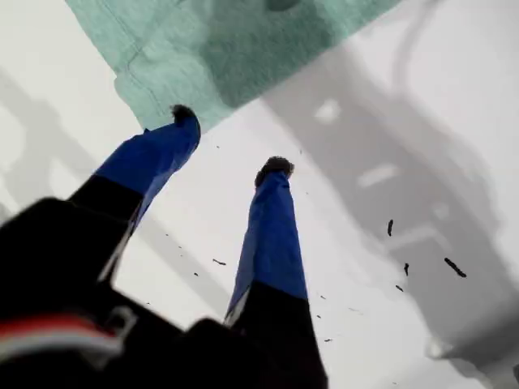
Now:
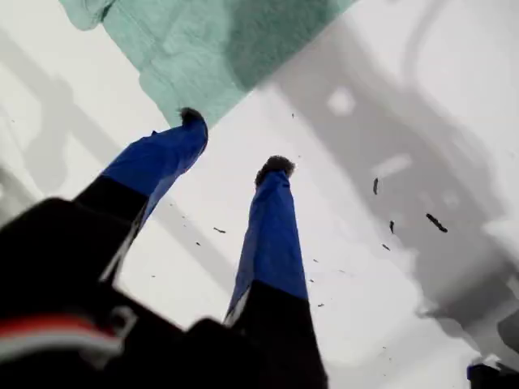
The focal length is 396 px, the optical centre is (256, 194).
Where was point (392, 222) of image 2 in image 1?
[406, 264]
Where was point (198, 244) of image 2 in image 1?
[196, 275]
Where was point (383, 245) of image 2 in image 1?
[396, 286]
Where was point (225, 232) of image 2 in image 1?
[225, 264]
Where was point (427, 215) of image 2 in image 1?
[445, 259]
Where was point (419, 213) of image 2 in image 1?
[437, 256]
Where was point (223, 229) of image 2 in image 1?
[223, 261]
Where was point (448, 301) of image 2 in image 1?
[462, 340]
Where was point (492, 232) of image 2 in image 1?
[512, 278]
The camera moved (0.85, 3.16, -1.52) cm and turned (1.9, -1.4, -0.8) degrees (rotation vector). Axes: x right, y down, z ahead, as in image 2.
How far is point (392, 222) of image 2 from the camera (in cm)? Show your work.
In image 1: (406, 264)
Lens distortion: small
With the camera's turn undone = (406, 264) rotated by (-1.9, 1.4, 0.8) degrees = (417, 281)
Parallax in y = 281 - 222 = 59 px
Pixels from centre = 281 - 194 = 87 px
Depth = (focal length * move down - pixels from centre * move ahead) / parallax = (396 * 3.16 - 87 * (-1.52)) / 59 = (1251.36 - (-132.24)) / 59 = 1383.6 / 59 = 23.5 cm
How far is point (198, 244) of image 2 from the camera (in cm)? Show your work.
In image 1: (196, 275)
Lens distortion: small
With the camera's turn undone = (196, 275) rotated by (-1.9, 1.4, 0.8) degrees = (204, 288)
Parallax in y = 288 - 244 = 44 px
Pixels from centre = 288 - 194 = 94 px
Depth = (focal length * move down - pixels from centre * move ahead) / parallax = (396 * 3.16 - 94 * (-1.52)) / 44 = (1251.36 - (-142.88)) / 44 = 1394.24 / 44 = 31.7 cm
